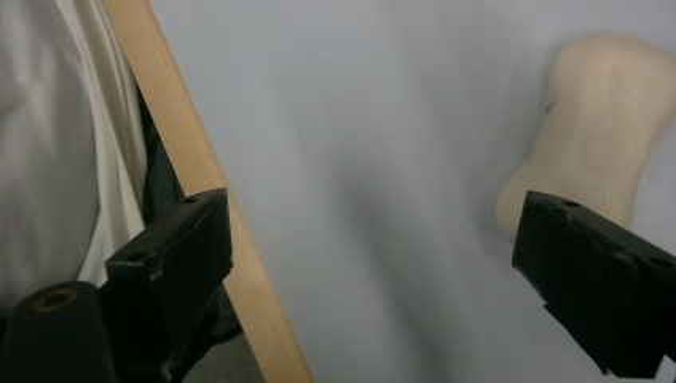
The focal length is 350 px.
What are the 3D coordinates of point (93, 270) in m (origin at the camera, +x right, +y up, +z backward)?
(-0.163, -0.053, -0.230)

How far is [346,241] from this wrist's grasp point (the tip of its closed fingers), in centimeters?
6.6

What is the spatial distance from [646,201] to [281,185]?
0.570 ft

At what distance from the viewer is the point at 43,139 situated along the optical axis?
204mm

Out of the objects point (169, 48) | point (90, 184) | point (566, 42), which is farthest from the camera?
point (90, 184)

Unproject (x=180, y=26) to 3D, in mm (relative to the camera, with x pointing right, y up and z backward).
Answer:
(-84, 89, -185)

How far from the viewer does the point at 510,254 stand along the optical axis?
167 mm

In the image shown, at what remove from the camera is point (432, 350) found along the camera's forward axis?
0.17 metres

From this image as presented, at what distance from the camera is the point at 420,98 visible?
0.562ft

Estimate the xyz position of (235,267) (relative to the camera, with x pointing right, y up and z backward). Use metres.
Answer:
(-0.054, -0.040, -0.184)

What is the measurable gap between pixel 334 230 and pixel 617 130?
4.93 inches

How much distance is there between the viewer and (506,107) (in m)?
0.17

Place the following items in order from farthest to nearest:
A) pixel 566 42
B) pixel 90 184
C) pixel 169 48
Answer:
pixel 90 184 → pixel 169 48 → pixel 566 42

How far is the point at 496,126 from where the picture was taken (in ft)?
0.55

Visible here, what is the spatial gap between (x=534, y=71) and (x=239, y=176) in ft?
0.51

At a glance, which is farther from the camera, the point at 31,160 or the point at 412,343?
the point at 31,160

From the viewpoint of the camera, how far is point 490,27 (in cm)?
16.7

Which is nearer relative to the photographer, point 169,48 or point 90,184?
point 169,48

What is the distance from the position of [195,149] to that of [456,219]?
0.14 metres

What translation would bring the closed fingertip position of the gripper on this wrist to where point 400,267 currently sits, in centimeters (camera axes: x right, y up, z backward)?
(2.3, -3.1, -6.0)

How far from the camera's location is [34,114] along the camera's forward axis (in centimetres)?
20.1

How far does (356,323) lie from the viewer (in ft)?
0.57

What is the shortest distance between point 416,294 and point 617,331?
11.3 centimetres

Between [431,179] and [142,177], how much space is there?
18.6 cm

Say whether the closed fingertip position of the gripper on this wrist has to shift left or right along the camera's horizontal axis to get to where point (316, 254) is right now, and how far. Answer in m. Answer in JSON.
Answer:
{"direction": "left", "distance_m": 0.019}

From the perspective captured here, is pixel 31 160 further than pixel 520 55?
Yes

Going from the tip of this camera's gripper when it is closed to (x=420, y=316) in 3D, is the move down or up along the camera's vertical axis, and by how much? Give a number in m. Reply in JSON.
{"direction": "down", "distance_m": 0.056}
